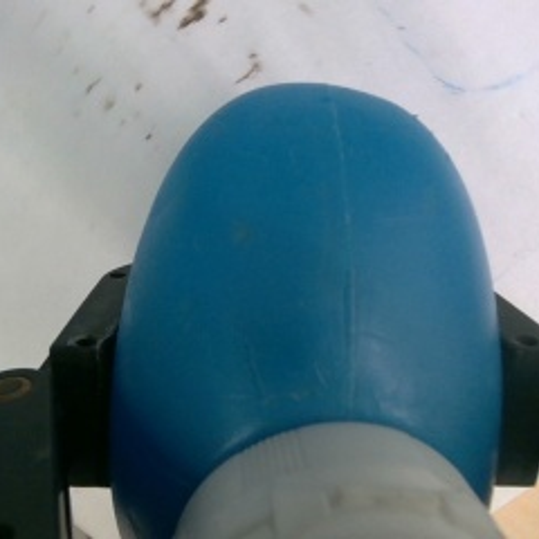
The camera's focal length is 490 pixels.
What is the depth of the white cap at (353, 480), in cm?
5.7
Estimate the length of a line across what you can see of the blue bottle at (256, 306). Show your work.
Actual size ≈ 6.1 cm
Endpoints: (122, 323), (488, 278)
Apparent size = √((488 - 122)² + (323 - 278)²) = 369 px
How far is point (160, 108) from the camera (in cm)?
21.9
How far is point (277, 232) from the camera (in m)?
0.07
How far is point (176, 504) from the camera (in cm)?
6.6
